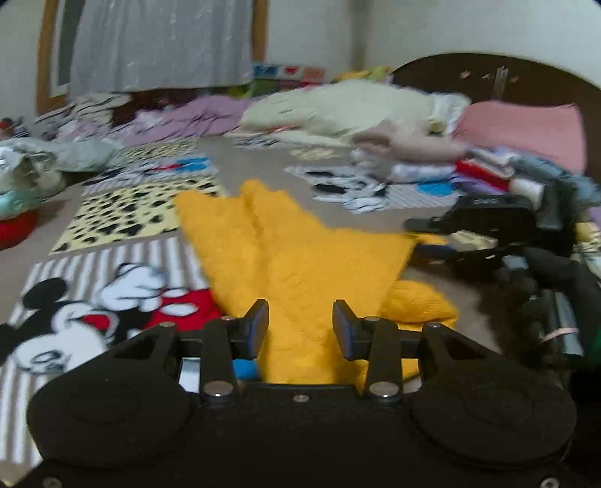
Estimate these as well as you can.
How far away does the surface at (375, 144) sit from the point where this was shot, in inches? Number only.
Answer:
24.2
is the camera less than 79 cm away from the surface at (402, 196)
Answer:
yes
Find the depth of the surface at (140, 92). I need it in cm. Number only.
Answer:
124.1
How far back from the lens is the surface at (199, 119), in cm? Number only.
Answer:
117.2
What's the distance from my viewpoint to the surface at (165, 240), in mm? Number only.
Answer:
327
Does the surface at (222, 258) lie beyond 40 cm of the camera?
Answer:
no
